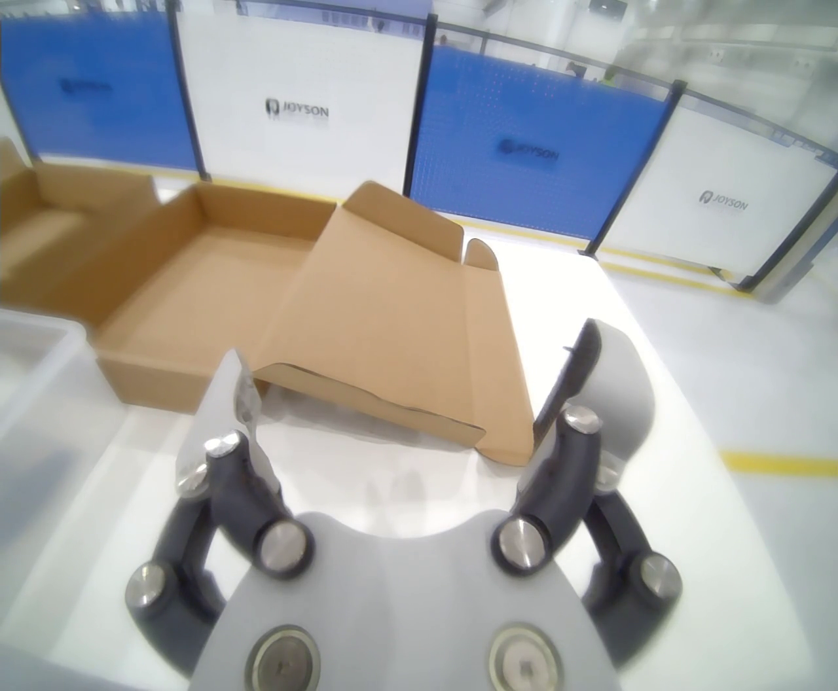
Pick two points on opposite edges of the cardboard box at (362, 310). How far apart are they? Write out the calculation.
Real span ≈ 48.3 cm
Endpoints: (85, 266), (513, 335)
Apparent span = √((513 − 85)² + (335 − 266)²) = 434 px
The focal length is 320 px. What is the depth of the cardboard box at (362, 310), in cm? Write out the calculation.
Depth = focal length × real span ÷ apparent span = 320 × 48.3 ÷ 434 = 35.6 cm
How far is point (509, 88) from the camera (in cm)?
178.7
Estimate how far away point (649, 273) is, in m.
2.448
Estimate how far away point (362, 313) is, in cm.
32.6
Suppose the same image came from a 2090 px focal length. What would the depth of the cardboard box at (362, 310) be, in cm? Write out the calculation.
Depth = focal length × real span ÷ apparent span = 2090 × 48.3 ÷ 434 = 232.6 cm
